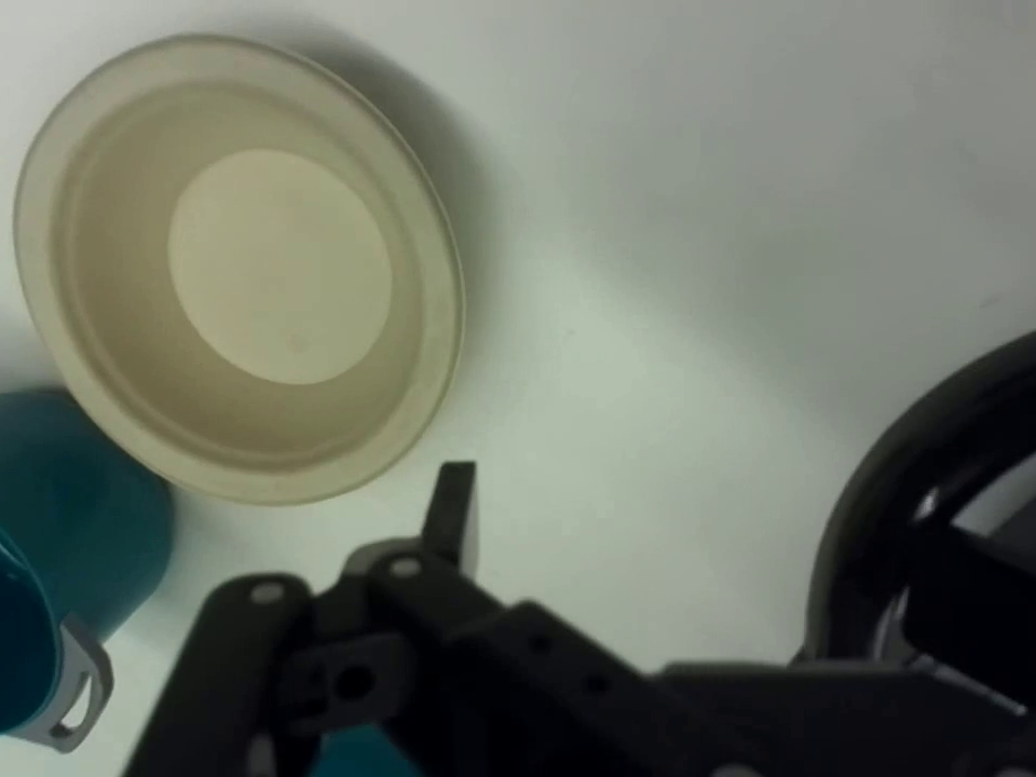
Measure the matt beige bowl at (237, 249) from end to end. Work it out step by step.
Real size ≈ 15.3 cm
Edge pixels: (127, 52), (354, 487)
Size in pixels = √((354 - 127)² + (487 - 52)²) = 491 px
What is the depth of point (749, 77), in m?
0.248
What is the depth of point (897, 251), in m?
0.259
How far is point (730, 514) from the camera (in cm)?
30.0
